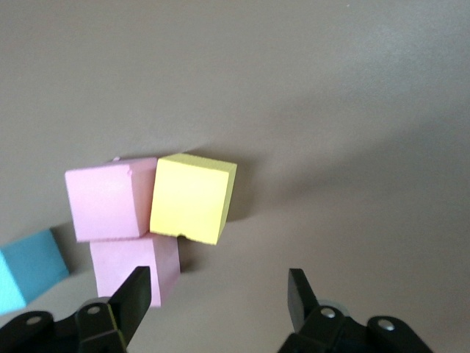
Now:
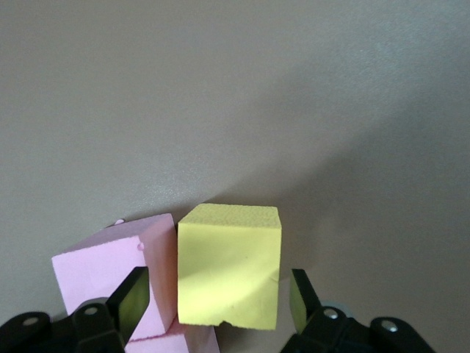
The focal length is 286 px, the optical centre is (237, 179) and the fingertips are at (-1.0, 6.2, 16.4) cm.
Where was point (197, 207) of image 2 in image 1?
[176, 154]
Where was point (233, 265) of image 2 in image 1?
[192, 194]
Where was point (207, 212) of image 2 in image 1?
[182, 158]
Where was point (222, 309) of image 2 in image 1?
[181, 224]
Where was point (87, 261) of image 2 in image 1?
[90, 177]
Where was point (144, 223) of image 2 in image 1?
[134, 160]
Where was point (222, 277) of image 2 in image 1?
[184, 202]
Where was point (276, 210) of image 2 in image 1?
[235, 166]
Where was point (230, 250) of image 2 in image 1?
[192, 183]
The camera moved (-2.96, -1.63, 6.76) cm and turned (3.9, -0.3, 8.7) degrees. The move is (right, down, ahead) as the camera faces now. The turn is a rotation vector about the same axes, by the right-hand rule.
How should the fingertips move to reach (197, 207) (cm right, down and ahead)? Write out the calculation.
Match in image 1: (176, 154)
Lens distortion: small
With the camera's turn undone = (176, 154) rotated by (-3.9, 0.3, -8.7) degrees = (176, 183)
Parallax in y = 183 - 207 = -24 px
Pixels from centre = 183 - 179 = 4 px
Depth = (focal length × move down - pixels from centre × move ahead) / parallax = (286 × (-1.63) - 4 × 6.76) / (-24) = (-466.18 - 27.04) / (-24) = -493.22 / (-24) = 20.6 cm
Right of the camera = (x - centre x) × depth / focal length = (197 - 237) × 20.6 / 286 = -2.9 cm
Down from the camera = (y - centre y) × depth / focal length = (207 - 179) × 20.6 / 286 = 2.0 cm
From the fingertips = (right, down, depth) - fingertips = (-2.9, 2.0, 20.6) - (-1.0, 6.2, 16.4) = (-1.9, -4.2, 4.2) cm
Between the fingers? no
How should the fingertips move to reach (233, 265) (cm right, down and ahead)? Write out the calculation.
Match in image 1: (192, 194)
Lens distortion: small
With the camera's turn undone = (192, 194) rotated by (-3.9, 0.3, -8.7) degrees = (198, 220)
Parallax in y = 220 - 265 = -45 px
Pixels from centre = 220 - 179 = 41 px
Depth = (focal length × move down - pixels from centre × move ahead) / parallax = (286 × (-1.63) - 41 × 6.76) / (-45) = (-466.18 - 277.16) / (-45) = -743.34 / (-45) = 16.5 cm
Right of the camera = (x - centre x) × depth / focal length = (233 - 237) × 16.5 / 286 = -0.2 cm
Down from the camera = (y - centre y) × depth / focal length = (265 - 179) × 16.5 / 286 = 5.0 cm
From the fingertips = (right, down, depth) - fingertips = (-0.2, 5.0, 16.5) - (-1.0, 6.2, 16.4) = (0.8, -1.2, 0.1) cm
Between the fingers? maybe
